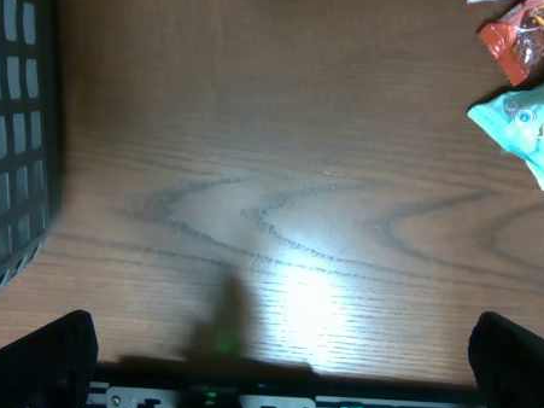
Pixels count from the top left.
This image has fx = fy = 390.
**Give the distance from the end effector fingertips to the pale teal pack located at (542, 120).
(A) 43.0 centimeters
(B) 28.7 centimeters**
B

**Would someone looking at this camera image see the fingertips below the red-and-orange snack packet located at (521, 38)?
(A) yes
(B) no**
A

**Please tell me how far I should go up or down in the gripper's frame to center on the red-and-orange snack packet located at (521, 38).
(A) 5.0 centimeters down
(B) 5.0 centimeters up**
B

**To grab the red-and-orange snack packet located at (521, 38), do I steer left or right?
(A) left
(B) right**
B

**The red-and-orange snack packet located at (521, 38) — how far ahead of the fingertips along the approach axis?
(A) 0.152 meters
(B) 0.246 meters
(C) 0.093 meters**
B

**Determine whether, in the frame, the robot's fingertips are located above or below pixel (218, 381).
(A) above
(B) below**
A

